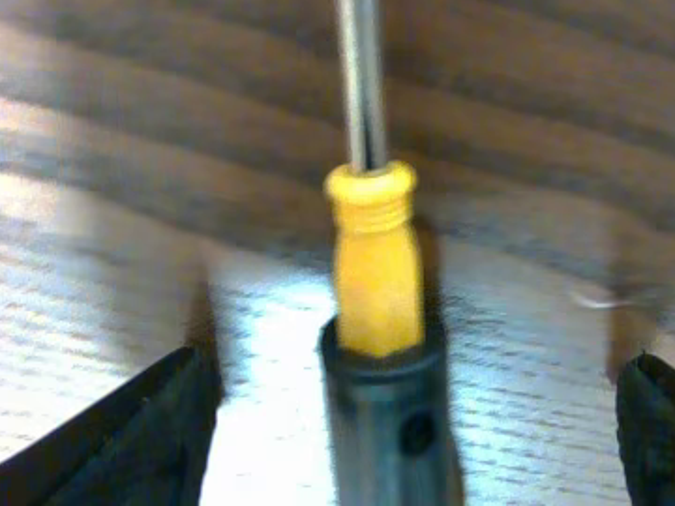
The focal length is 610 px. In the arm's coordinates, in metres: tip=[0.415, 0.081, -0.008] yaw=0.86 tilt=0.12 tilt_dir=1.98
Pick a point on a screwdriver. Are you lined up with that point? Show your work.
Screwdriver: pixel (381, 338)
Where the gripper would land: (415, 384)
Error right in the picture ~ -0.005 m
Error up in the picture ~ 0.017 m
Picture right, in the arm's axes = (cos(yaw), sin(yaw)) = (cos(0.86), sin(0.86)) = (0.652, 0.758)
Picture up, in the arm's axes = (-sin(yaw), cos(yaw)) = (-0.758, 0.652)
Move = error right * picture right + error up * picture up = -0.005 * (0.652, 0.758) + 0.017 * (-0.758, 0.652) = (-0.016, 0.007) m
New position = tip + move = (0.415, 0.081) + (-0.016, 0.007) = (0.399, 0.088) m
Distance to move = sqrt((-0.016)**2 + 0.007**2) = 0.017 m
Lined up (within 0.02 m)? 0.017 < 0.02, so yes
